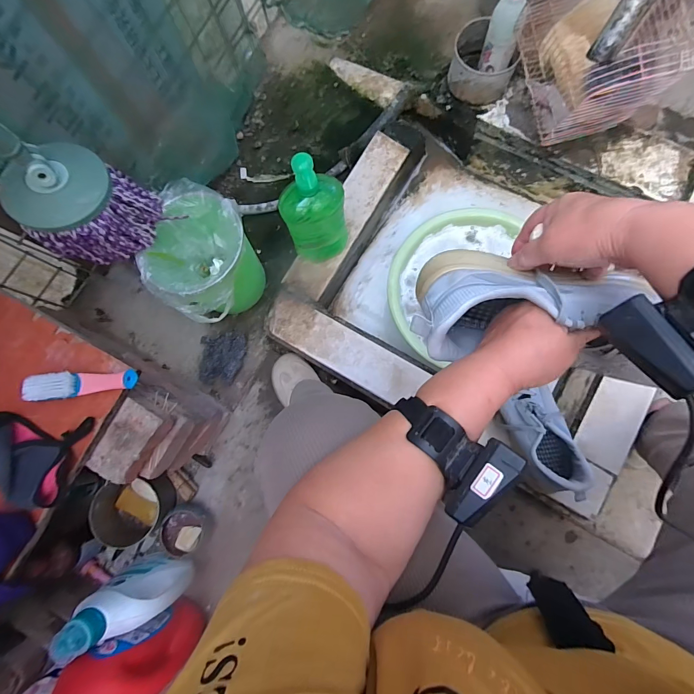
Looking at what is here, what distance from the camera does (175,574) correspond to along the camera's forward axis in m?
0.70

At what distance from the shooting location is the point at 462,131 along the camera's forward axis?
84.3 centimetres

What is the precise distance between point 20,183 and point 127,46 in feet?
1.14

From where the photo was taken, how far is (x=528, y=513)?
74.5 centimetres

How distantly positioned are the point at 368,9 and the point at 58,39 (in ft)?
2.61

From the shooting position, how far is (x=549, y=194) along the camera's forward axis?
84.0cm

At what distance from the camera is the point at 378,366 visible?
0.72 metres

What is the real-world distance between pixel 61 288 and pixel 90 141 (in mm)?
348

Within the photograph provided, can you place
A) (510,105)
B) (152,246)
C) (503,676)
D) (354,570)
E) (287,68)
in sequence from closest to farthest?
(503,676) < (354,570) < (152,246) < (510,105) < (287,68)

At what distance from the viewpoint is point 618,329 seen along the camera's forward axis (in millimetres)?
248

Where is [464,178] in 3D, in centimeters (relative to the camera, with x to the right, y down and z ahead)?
(30.1, -43.3, 91.0)

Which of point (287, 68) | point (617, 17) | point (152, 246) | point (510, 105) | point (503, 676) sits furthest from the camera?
point (287, 68)

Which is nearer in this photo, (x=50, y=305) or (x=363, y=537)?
(x=363, y=537)

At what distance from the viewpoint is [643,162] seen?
0.75 metres

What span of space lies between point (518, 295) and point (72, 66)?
811 millimetres

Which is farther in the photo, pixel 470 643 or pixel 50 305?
pixel 50 305

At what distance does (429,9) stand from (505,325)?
112.4cm

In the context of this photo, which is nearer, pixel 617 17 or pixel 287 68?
pixel 617 17

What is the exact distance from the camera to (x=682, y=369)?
8.65 inches

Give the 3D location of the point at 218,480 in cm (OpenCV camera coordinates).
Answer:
(-28.7, 29.7, 79.1)

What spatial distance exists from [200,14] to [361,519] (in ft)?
3.35

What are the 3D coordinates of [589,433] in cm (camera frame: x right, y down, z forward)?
(45.1, 16.1, 66.0)

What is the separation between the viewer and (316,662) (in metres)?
0.18
